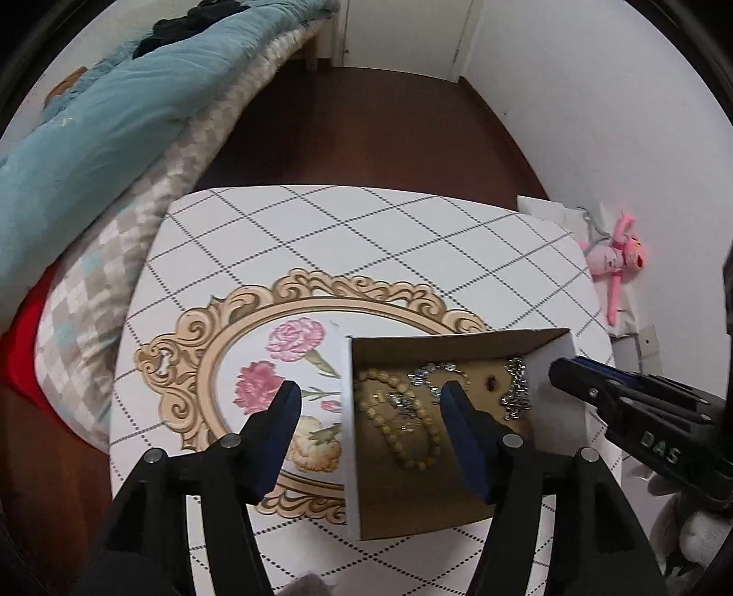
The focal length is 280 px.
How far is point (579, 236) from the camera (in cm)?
67.5
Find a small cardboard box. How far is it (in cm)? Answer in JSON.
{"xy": [390, 501], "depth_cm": 18.3}
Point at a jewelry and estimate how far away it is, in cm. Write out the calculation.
Position in the image: (403, 400)
Edge pixels: (380, 431), (420, 401)
Size in pixels = sqrt((420 - 380)^2 + (431 - 401)^2) = 50 px
True size ≈ 3.8 cm
Depth = focal length * true size / size in pixels = 280 * 3.8 / 50 = 21.3 cm
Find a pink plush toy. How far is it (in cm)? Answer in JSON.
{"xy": [599, 262], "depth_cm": 58.3}
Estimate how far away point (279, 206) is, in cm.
28.3
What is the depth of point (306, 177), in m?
0.92
